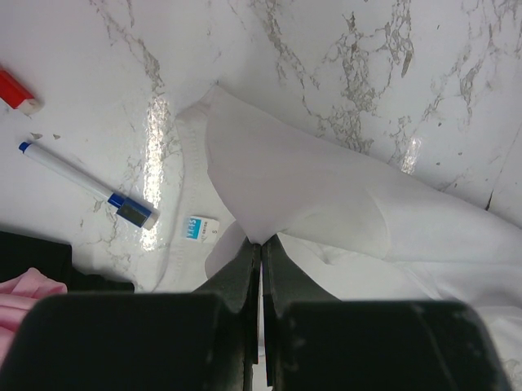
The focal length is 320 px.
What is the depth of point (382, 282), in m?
0.337
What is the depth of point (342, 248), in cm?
30.7
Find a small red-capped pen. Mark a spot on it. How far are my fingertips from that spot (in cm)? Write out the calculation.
Where the fingertips would meet: at (262, 236), depth ≈ 14.9 cm
Small red-capped pen: at (17, 97), depth ≈ 21.5 cm
Forward = object depth - fingertip depth = 21.5 - 14.9 = 6.6 cm
Right of the fingertips ≈ -16.7 cm
Down from the fingertips ≈ -8.6 cm
Distance = sqrt(forward^2 + right^2 + down^2) = sqrt(6.6^2 + (-16.7)^2 + (-8.6)^2) = 19.9 cm
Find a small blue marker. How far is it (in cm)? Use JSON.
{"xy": [131, 211], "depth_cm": 25.7}
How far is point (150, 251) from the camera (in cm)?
28.4
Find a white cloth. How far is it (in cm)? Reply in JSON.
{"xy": [370, 232], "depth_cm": 29.9}
